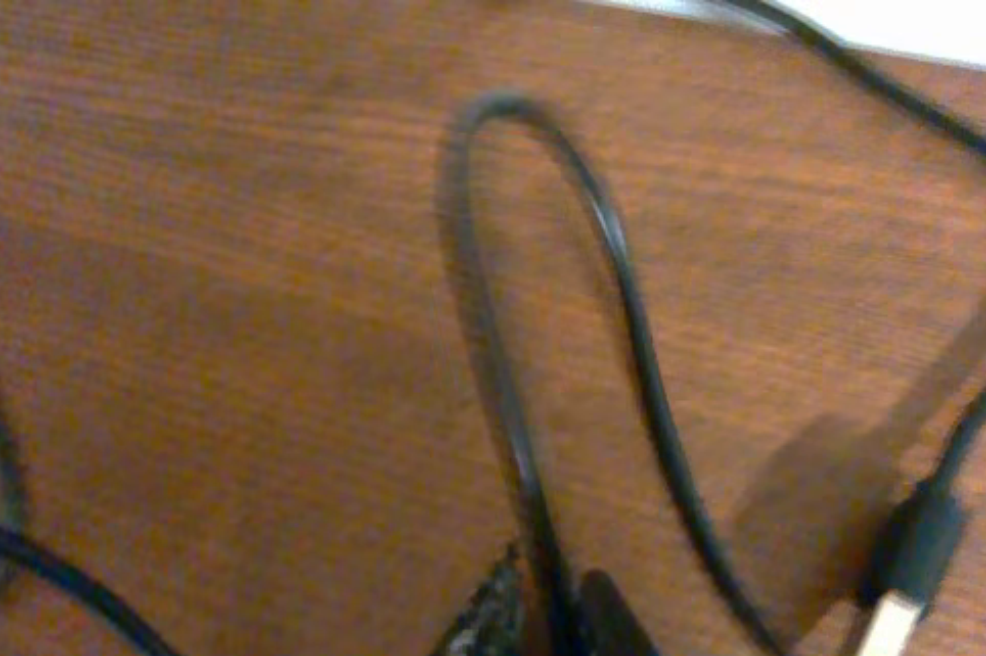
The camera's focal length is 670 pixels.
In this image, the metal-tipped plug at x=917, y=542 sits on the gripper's right.
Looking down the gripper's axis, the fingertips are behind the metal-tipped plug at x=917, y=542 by 0.6 cm.
